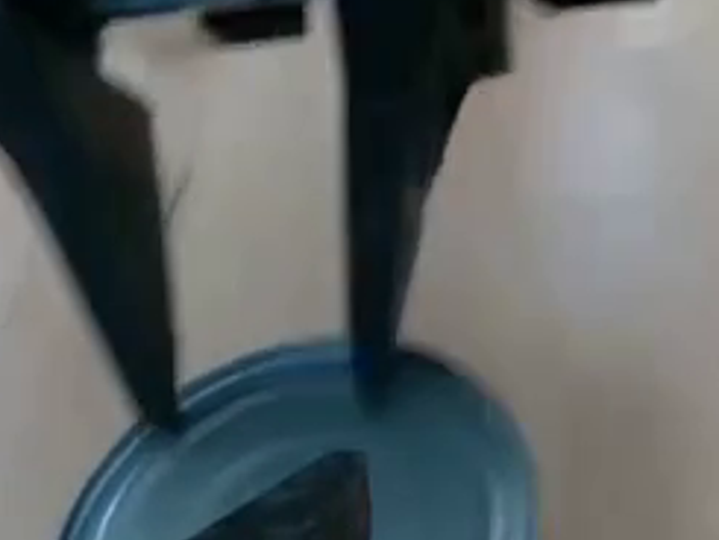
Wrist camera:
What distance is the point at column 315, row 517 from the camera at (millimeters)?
Approximately 87 millimeters

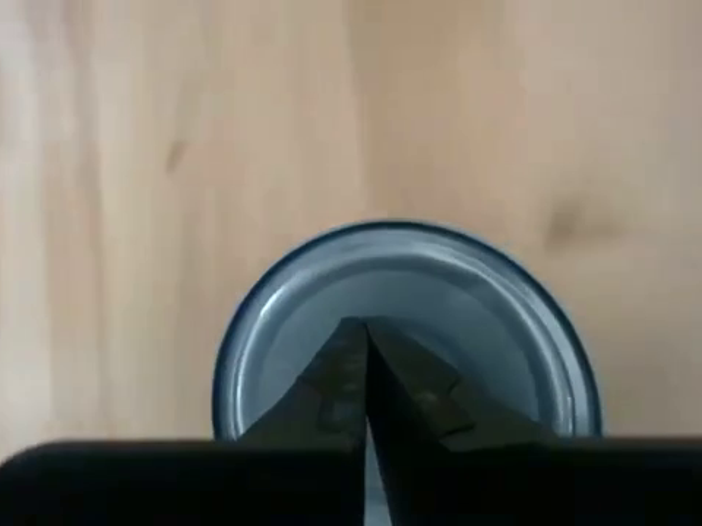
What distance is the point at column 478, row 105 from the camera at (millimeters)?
Approximately 125 millimeters

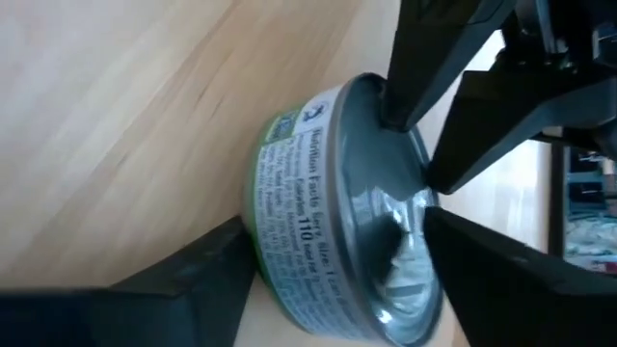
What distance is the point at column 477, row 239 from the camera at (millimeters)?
Approximately 78 millimeters

